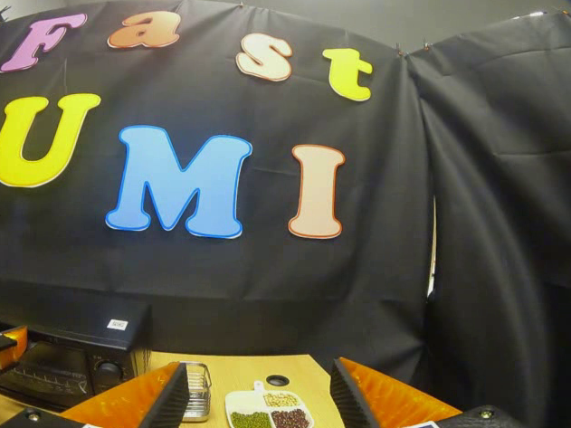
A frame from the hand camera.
Operator: Camera-to-point (303, 338) range? Roughly is fine.
Robot: 75cm
Operator: How far is point (192, 339) from where the picture was taken? Roughly is fine.
Robot: 64cm
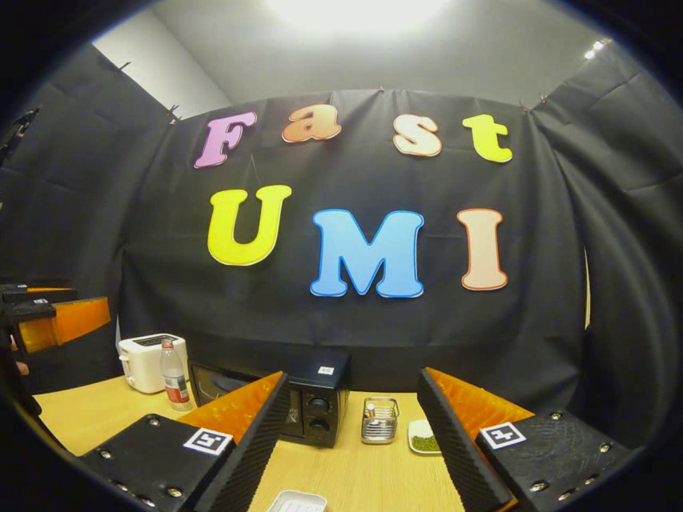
Operator: Camera-to-point (263, 353) range? Roughly is fine.
Robot: 55cm
Operator: How far is point (493, 134) from where the picture was taken? Roughly is fine.
Robot: 81cm
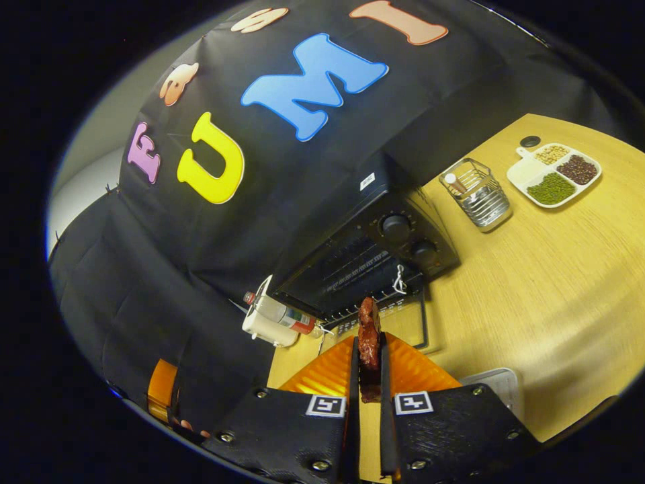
Operator: Camera-to-white tray near (500, 389) range? Roughly is fine.
Robot: 10cm
Operator: How far is point (369, 129) from where the picture was taken? Roughly is fine.
Robot: 48cm
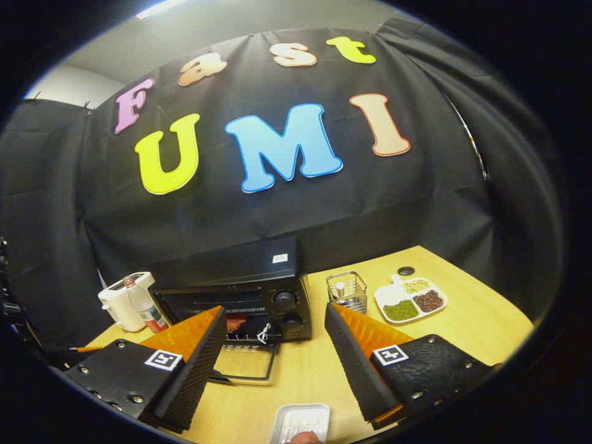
Operator: Camera-to-meat near (235, 323) range? Roughly is fine.
Robot: 38cm
Operator: How far is point (203, 326) from where the picture was taken? Roughly is fine.
Robot: 10cm
